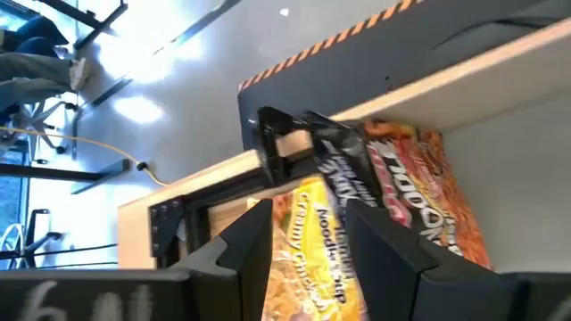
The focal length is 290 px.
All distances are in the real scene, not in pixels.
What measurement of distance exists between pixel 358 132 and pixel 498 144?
11.3cm

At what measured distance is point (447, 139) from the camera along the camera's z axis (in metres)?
0.210

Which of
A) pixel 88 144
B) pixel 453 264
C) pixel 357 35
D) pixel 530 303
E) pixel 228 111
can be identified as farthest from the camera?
pixel 88 144

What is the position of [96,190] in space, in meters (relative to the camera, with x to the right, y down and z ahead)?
(-1.407, 0.203, 2.114)

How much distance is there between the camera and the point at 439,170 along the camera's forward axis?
0.179 metres

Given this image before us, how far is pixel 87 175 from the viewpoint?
6.870 feet

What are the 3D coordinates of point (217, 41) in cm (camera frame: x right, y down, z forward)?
(-40.9, -70.7, 167.4)

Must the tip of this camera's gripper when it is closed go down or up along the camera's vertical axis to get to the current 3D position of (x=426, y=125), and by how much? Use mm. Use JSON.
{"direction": "up", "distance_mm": 44}

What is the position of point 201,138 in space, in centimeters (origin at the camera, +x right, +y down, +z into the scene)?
(-48.0, -13.5, 160.6)

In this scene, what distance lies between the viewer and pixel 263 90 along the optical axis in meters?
1.379

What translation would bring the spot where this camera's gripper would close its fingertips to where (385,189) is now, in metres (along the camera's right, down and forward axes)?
(0.036, -0.007, 0.026)

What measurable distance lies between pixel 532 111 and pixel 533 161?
3.3 cm

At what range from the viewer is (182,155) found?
1.668 m

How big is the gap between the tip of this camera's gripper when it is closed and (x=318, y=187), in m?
0.121

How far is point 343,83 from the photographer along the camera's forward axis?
46.12 inches

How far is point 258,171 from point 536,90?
210 millimetres

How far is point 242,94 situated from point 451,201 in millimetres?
1370

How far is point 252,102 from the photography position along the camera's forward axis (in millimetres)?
1403

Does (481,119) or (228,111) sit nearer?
(481,119)

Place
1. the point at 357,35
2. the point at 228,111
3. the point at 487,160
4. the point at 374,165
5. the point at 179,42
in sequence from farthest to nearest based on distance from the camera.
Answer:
1. the point at 179,42
2. the point at 228,111
3. the point at 357,35
4. the point at 487,160
5. the point at 374,165

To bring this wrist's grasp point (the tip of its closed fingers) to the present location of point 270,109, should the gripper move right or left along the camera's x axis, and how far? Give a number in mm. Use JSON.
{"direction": "left", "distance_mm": 26}

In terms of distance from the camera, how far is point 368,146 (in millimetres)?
145

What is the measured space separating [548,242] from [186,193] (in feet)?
1.014

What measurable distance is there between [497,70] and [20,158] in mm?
3594

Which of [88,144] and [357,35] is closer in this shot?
[357,35]

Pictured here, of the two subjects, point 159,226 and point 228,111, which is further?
point 228,111

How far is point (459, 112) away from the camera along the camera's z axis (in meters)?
0.180
